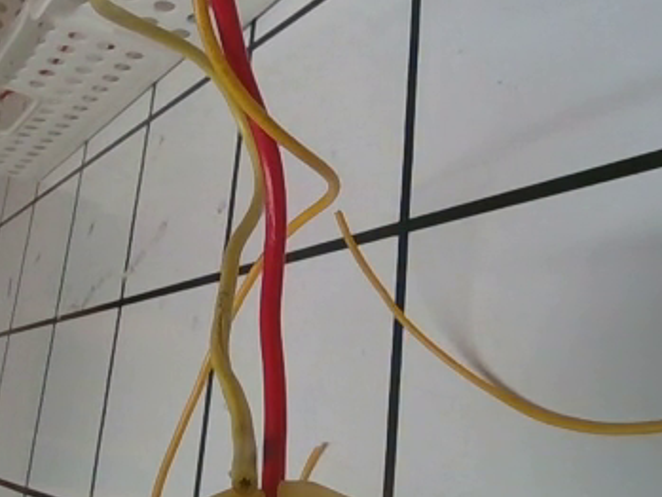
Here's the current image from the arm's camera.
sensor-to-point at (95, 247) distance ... 41 cm.
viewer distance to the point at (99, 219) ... 42 cm.
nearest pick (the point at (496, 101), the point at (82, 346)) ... The point at (496, 101).
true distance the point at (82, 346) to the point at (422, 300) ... 25 cm.
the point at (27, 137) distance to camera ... 46 cm.
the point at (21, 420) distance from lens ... 45 cm.
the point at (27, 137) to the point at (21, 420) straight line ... 18 cm.
